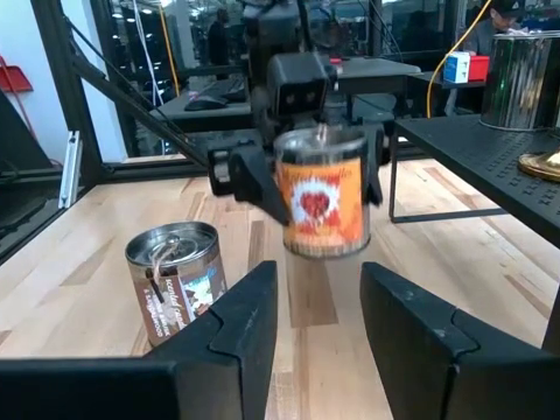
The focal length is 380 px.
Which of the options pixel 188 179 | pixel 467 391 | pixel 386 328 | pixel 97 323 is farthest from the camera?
pixel 188 179

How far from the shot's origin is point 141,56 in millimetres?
3346

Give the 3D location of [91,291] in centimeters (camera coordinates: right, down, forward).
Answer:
(-21.2, 9.1, 42.6)

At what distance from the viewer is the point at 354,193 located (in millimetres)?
290

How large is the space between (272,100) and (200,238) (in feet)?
0.449

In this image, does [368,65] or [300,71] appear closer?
[300,71]

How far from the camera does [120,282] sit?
1.436ft

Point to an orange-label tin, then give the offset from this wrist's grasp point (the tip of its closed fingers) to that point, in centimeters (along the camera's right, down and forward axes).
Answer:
[322,201], offset (2.0, -2.6, 17.7)

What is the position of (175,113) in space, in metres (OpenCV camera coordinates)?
(-0.304, -0.280, 1.107)

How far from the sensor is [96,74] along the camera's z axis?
70.6 centimetres

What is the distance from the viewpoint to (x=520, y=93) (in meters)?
0.360

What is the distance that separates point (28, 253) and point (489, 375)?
606mm

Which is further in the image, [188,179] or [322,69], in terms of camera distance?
[188,179]

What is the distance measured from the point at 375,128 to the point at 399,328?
0.299 metres

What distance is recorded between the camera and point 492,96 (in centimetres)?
38.5

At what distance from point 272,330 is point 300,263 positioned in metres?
0.362

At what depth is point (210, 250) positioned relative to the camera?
1.015ft

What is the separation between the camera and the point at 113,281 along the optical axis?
0.441 meters
